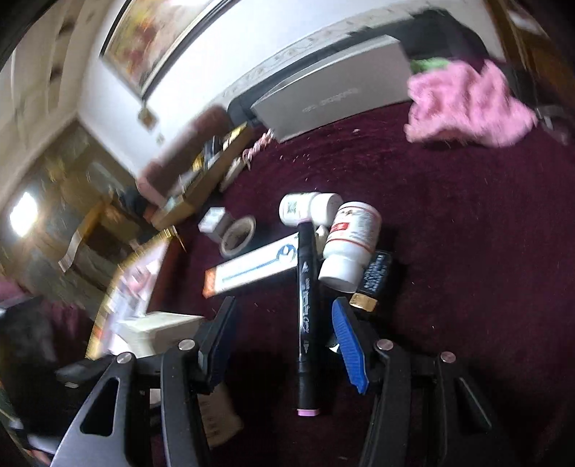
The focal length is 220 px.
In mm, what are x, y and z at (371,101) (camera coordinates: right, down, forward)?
(133, -211, 295)

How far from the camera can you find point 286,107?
0.353 meters

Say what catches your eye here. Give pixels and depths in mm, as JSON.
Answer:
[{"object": "black marker", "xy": [307, 317], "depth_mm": 134}, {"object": "black tube", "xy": [376, 281], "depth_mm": 128}]

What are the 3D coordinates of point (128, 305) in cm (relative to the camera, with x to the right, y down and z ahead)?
(-30.0, 13.1, 32.8)

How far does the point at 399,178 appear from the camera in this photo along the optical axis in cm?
19.4

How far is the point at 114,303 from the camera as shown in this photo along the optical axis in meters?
0.340

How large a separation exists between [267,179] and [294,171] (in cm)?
5.3

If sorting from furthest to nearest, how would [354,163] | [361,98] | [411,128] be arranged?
1. [361,98]
2. [354,163]
3. [411,128]

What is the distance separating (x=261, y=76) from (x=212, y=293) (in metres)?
1.751

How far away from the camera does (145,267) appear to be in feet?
1.259

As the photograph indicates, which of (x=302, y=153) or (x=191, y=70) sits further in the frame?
(x=191, y=70)

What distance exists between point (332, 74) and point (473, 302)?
340 mm

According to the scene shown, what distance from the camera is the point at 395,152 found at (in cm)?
21.9

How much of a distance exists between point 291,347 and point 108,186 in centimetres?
353.6

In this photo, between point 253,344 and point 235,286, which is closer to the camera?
point 253,344

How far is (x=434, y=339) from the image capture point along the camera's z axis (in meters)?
0.098

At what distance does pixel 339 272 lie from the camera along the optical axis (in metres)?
0.136

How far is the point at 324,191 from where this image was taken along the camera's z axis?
0.247m
